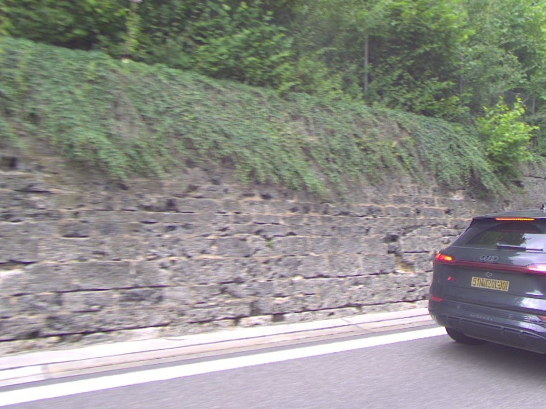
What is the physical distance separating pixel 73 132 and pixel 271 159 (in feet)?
8.93

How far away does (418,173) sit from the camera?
29.0ft

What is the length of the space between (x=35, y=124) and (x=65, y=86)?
1.94 ft

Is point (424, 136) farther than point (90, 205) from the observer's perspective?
Yes

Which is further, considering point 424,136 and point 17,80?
point 424,136

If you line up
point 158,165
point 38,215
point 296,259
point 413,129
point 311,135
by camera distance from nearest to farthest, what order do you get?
point 38,215, point 158,165, point 296,259, point 311,135, point 413,129

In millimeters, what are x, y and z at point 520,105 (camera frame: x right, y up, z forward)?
(5700, 2178, 11851)

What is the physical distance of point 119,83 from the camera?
6031 millimetres

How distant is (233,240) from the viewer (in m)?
6.49

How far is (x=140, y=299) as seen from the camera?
18.4 ft

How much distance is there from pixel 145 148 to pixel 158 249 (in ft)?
3.95

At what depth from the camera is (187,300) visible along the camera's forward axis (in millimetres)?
5897

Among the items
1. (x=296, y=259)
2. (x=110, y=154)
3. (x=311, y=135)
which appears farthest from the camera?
(x=311, y=135)

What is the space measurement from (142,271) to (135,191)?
0.94m

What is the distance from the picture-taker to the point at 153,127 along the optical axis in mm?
6214

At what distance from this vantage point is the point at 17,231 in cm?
507

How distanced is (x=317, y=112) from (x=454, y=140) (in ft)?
10.6

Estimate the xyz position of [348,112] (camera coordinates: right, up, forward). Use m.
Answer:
(1.21, 1.43, 8.19)

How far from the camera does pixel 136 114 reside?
6122 millimetres

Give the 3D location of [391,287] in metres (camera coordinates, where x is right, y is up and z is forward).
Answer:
(1.05, -0.72, 4.51)

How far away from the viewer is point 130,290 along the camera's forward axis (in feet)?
18.6

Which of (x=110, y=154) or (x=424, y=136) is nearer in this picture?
(x=110, y=154)

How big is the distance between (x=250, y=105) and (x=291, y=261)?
219 cm
